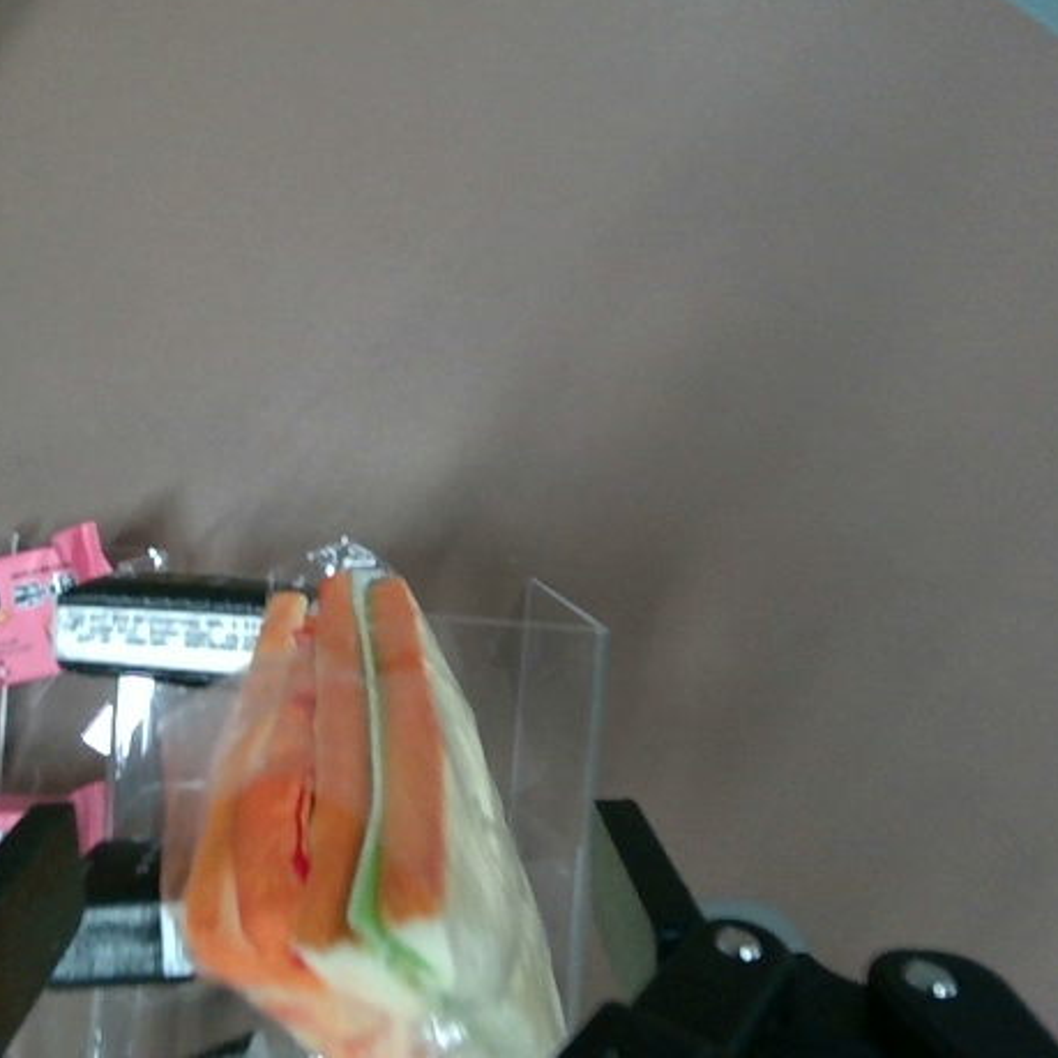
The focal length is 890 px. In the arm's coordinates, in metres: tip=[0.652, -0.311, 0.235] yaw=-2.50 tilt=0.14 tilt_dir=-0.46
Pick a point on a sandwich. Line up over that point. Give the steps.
Sandwich: pixel (346, 805)
Going straight down, the gripper lands at: (346, 804)
Offset right in the picture ≈ -0.001 m
Offset up in the picture ≈ -0.001 m
Picture right, in the arm's axes = (cos(yaw), sin(yaw)) = (cos(-2.50), sin(-2.50)) = (-0.801, -0.598)
Picture up, in the arm's axes = (-sin(yaw), cos(yaw)) = (0.598, -0.801)
Move = offset right · picture right + offset up · picture up = -0.001 · (-0.801, -0.598) + (-0.001) · (0.598, -0.801) = (0.000, 0.001) m
Target = tip + move = (0.652, -0.311) + (0.000, 0.001) = (0.652, -0.310) m
Distance to move = √(0.000² + 0.001²) = 0.001 m
Already lined up (within 0.02 m)? 0.001 < 0.02, so yes
